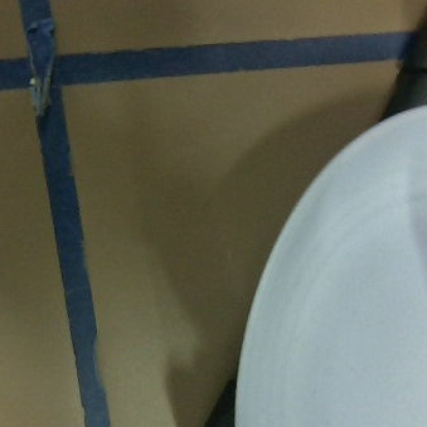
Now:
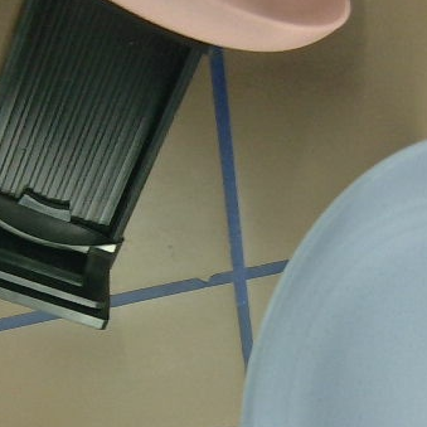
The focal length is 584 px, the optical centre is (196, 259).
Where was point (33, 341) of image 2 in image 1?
out of view
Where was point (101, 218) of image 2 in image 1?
out of view
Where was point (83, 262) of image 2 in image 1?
out of view
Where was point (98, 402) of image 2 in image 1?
out of view
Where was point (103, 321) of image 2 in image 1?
out of view
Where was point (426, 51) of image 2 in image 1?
out of view
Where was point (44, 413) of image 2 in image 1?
out of view
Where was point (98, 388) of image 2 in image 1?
out of view
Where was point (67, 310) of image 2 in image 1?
out of view
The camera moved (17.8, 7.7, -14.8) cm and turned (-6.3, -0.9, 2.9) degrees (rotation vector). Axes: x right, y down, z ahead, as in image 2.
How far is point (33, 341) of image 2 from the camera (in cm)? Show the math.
Same point in image 1: out of view, so can't triangulate
Depth ≈ 44.0 cm
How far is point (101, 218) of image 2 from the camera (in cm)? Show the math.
Same point in image 1: out of view, so can't triangulate
Depth ≈ 40.4 cm
